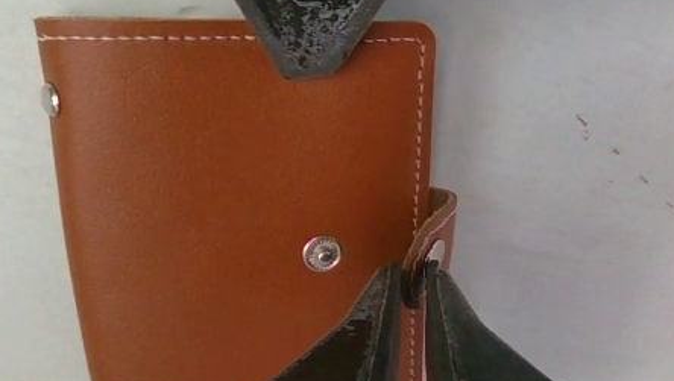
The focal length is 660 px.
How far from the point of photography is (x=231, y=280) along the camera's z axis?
0.498 ft

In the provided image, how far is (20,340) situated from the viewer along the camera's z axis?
16.3 centimetres

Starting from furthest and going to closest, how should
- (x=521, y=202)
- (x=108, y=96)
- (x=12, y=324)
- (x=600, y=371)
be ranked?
(x=600, y=371), (x=521, y=202), (x=12, y=324), (x=108, y=96)

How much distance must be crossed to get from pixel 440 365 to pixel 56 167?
0.094 metres

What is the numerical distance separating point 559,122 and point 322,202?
74mm

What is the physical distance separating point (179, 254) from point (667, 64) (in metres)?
0.143

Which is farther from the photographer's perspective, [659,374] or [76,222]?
[659,374]

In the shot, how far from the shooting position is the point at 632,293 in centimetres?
20.4

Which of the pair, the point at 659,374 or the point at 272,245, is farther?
the point at 659,374

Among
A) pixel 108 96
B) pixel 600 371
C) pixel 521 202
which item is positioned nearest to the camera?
pixel 108 96

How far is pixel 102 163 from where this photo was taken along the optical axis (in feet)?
0.465

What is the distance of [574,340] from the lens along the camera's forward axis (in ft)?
0.668

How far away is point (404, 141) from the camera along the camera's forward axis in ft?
0.485

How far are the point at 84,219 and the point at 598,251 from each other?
144 mm

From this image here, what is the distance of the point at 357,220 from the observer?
15.2 cm

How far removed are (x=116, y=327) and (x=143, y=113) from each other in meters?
0.049

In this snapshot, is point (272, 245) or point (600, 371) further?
point (600, 371)

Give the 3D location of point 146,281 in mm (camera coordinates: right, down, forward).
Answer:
(-41, 20, 150)

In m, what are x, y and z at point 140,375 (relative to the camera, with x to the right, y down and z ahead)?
(-0.045, 0.043, 0.157)

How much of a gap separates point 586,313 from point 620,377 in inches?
1.29

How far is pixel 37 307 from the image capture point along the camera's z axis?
0.161 meters

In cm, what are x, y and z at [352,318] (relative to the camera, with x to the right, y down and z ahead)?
(0.3, 2.1, 10.9)

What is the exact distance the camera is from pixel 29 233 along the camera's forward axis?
155 mm
